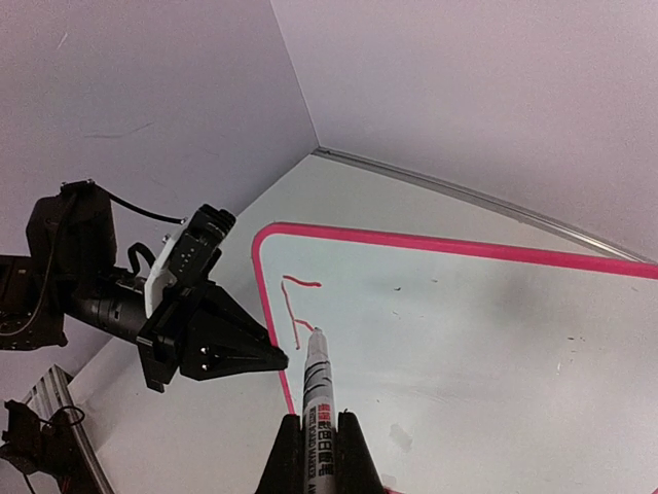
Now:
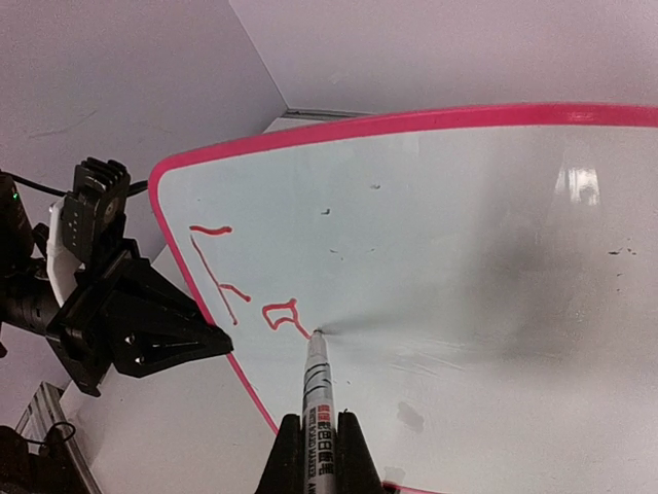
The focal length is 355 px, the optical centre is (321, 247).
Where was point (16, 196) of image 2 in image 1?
[111, 212]
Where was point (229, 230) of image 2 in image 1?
[319, 285]
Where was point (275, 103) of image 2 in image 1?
[309, 140]
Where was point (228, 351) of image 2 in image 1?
[282, 368]
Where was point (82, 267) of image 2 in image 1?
[170, 284]
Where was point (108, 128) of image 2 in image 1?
[158, 141]
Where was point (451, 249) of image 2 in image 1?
[472, 323]
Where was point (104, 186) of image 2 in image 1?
[223, 234]
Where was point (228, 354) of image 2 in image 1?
[281, 371]
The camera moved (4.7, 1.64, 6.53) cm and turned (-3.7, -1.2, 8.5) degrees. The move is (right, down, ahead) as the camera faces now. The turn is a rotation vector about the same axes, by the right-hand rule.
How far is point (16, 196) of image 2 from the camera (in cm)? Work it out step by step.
Same point in image 1: (111, 212)
Lens distortion: too large to triangulate
Estimated depth: about 17.7 cm
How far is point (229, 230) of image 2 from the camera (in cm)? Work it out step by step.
Same point in image 1: (319, 285)
Lens distortion: small
Without the rotation = (319, 285) rotated by (3.7, 1.2, -8.5) degrees = (330, 261)
Disparity in x = 330 - 229 = 101 px
Pixels from centre = 330 - 321 = 9 px
Depth = (focal length * move right - pixels from centre * move ahead) / disparity = (355 * 4.7 - 9 * 6.53) / 101 = (1668.5 - 58.77) / 101 = 1609.73 / 101 = 15.9 cm
